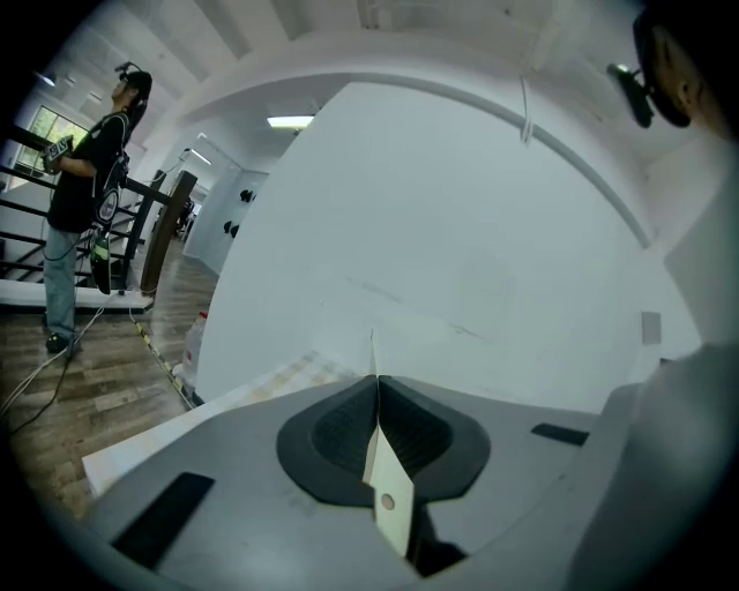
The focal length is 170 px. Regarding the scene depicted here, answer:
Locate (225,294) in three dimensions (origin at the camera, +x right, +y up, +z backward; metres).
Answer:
(-0.655, -0.007, -0.638)

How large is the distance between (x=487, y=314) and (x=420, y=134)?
0.77 metres

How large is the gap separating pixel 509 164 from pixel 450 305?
0.67m

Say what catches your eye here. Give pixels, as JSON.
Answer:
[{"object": "person", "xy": [81, 197]}, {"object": "thin cream lid", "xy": [389, 514]}]

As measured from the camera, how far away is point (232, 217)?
9.541 ft

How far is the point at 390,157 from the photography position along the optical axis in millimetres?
583

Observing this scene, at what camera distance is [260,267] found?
2.037 feet

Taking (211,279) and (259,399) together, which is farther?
(211,279)

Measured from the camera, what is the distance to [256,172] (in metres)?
2.91

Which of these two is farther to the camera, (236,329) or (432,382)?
(236,329)

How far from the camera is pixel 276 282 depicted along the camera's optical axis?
60.7 cm

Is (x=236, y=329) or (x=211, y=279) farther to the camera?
(x=211, y=279)

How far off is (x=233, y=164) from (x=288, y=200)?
4.32 m

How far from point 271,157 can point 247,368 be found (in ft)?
13.64

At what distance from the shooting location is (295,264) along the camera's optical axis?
0.60 metres

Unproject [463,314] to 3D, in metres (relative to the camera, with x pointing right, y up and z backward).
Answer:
(0.291, -0.068, -0.521)

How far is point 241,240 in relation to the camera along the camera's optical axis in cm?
64.2

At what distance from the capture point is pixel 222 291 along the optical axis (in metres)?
0.64
